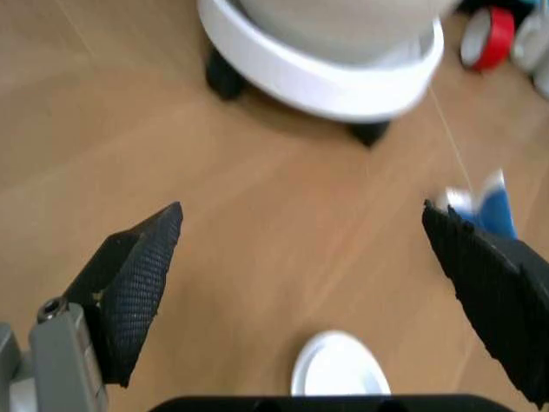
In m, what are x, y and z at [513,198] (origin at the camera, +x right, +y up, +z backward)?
(0.396, 0.009, -0.460)

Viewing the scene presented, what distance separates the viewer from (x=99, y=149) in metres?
0.355

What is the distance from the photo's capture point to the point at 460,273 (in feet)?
0.326

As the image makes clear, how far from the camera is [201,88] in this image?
1.462 ft

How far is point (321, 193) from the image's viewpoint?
1.275 ft

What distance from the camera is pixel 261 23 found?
354 millimetres

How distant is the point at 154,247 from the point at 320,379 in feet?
0.711

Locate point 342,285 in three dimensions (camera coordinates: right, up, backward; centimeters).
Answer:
(8.0, -7.0, -32.8)

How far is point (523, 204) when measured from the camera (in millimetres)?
457

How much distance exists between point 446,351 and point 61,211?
447mm

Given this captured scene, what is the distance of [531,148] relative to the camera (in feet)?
1.769

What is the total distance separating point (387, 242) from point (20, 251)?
417 millimetres

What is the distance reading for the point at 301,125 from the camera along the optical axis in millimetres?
446

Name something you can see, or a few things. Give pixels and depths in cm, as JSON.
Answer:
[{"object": "white disc", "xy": [336, 369], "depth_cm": 26.9}]

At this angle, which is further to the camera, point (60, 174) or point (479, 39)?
point (479, 39)

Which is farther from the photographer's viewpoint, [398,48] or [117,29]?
[117,29]

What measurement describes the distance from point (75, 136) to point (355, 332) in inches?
15.32
